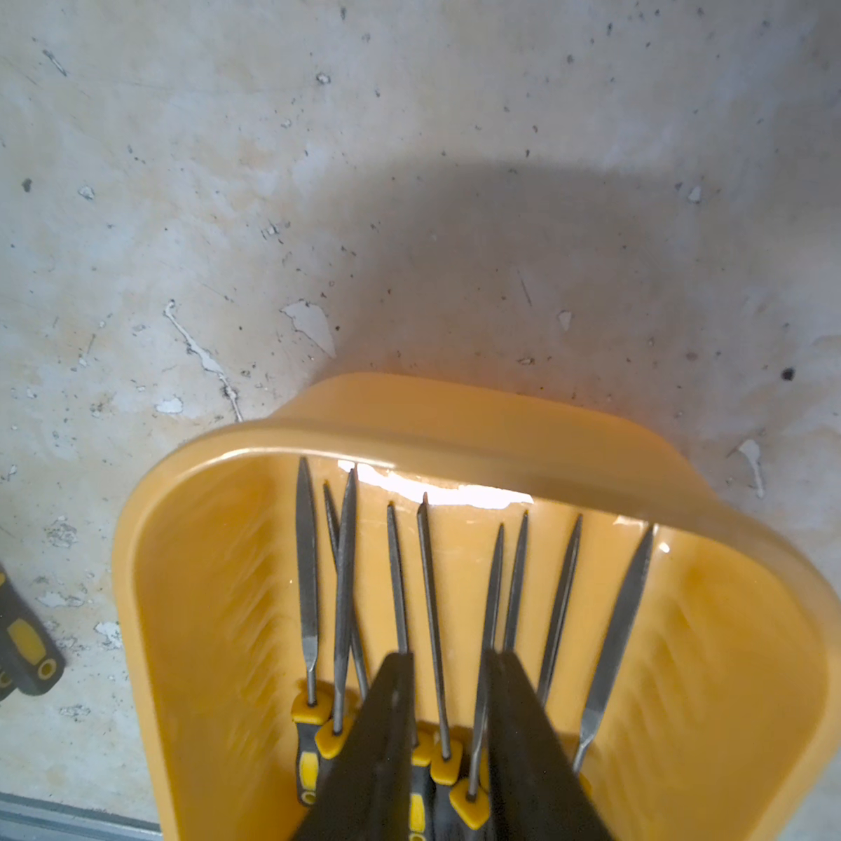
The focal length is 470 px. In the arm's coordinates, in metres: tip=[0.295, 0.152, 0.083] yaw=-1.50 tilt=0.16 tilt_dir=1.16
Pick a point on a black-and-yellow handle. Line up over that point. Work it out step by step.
Black-and-yellow handle: pixel (24, 650)
Spot straight below the gripper: (469, 483)
Offset right in the image: about -0.203 m
Offset up in the image: about -0.098 m
Image right, in the arm's axes = (cos(yaw), sin(yaw)) = (cos(-1.50), sin(-1.50)) = (0.071, -0.997)
Image up, in the arm's axes = (-sin(yaw), cos(yaw)) = (0.997, 0.071)
Move = offset right * image right + offset up * image up = -0.203 * (0.071, -0.997) + (-0.098) * (0.997, 0.071) = (-0.112, 0.195) m
Goal = tip + move = (0.295, 0.152) + (-0.112, 0.195) = (0.183, 0.347) m
Length of the move = sqrt((-0.112)^2 + 0.195^2) = 0.225 m
Lined up before moving (within 0.02 m)? 0.225 >= 0.02, so no
